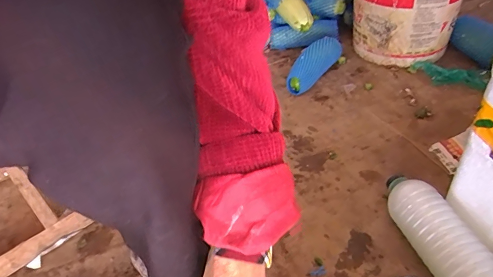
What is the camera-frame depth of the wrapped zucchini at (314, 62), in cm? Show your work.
Opposite edges: (287, 89), (338, 39)
Actual span across the view ≈ 16.0 cm
Apparent span = √((338 − 287)² + (89 − 39)²) = 71 px
Focal length ≈ 370 px
Depth = focal length × actual span / apparent span = 370 × 16.0 / 71 = 83.4 cm
